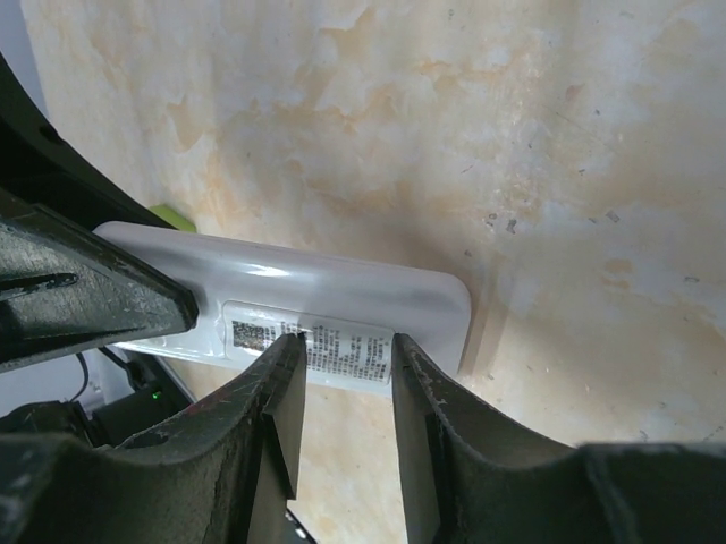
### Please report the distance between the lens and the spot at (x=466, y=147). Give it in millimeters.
146 mm

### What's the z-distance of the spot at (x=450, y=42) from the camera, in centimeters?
13.9 cm

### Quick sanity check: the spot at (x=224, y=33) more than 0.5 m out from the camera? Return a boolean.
False

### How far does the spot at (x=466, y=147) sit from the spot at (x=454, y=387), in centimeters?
7.7 cm

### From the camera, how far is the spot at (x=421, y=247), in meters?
0.172 m

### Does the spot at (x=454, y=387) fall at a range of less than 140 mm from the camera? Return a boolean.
True

